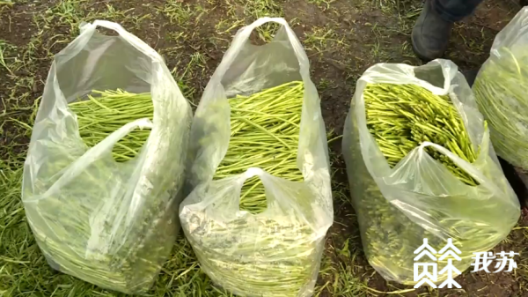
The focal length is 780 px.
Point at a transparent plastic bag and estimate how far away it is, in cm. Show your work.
Location: (99, 187)
Endpoints: (104, 287), (109, 23)
Size in pixels = √((109 − 104)² + (287 − 23)²) = 264 px
True size ≈ 62.0 cm
Depth = focal length × true size ÷ size in pixels = 780 × 62.0 ÷ 264 = 183.2 cm
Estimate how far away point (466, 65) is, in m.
2.564
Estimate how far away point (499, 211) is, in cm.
182.8
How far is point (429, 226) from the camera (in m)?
1.837
